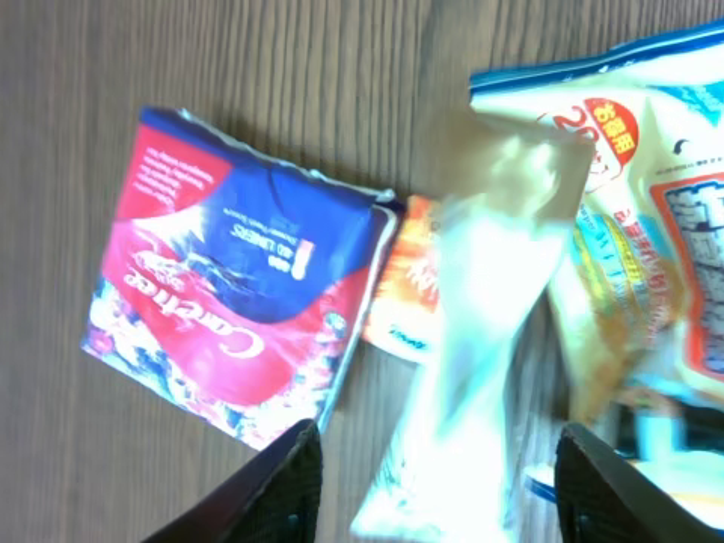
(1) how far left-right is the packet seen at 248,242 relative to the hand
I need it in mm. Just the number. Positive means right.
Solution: -83
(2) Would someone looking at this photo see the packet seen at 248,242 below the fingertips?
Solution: no
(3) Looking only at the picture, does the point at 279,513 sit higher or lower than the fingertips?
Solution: lower
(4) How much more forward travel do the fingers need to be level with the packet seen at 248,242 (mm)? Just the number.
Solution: 127
